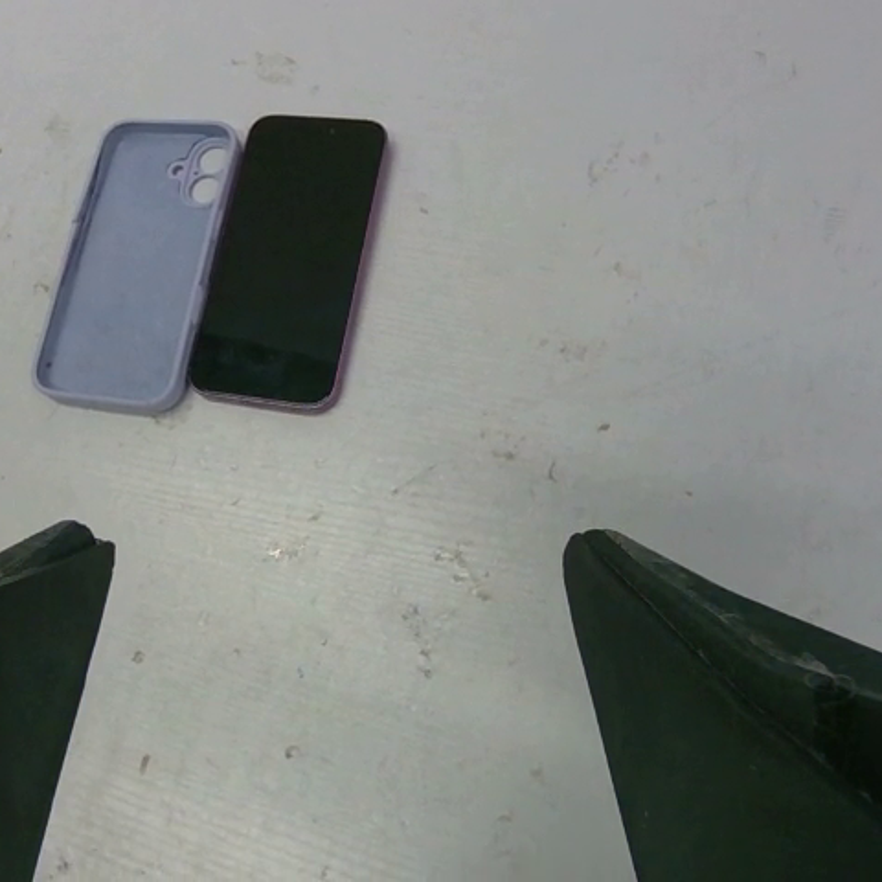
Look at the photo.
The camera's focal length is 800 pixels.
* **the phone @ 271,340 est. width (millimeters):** 70
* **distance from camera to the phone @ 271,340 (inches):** 14.4
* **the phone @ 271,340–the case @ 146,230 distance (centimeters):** 9.4
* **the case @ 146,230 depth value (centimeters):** 39.7
